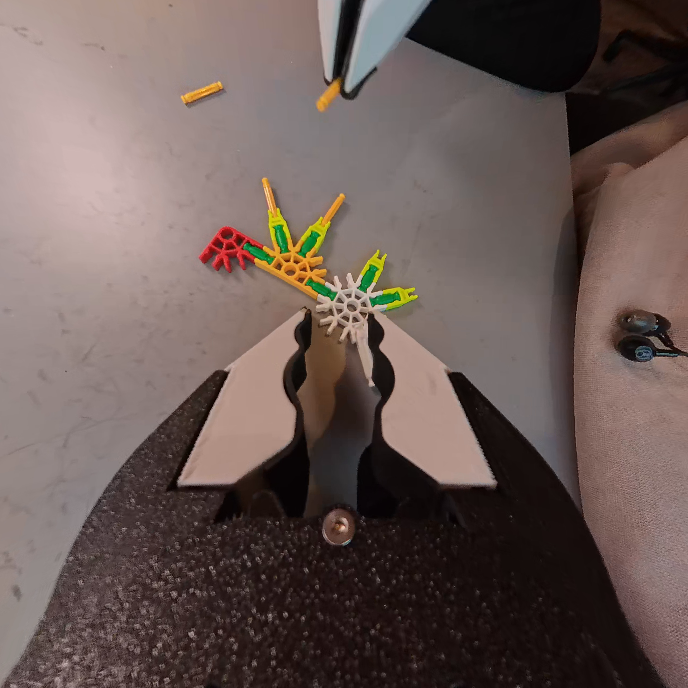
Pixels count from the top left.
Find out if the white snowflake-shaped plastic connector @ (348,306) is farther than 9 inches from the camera No
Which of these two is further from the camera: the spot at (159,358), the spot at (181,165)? the spot at (181,165)
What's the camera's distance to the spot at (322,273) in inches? It's 6.1 inches away.
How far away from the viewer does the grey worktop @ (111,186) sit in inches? Close to 6.1 inches.
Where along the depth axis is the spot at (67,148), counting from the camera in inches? It's roughly 6.1 inches from the lens.
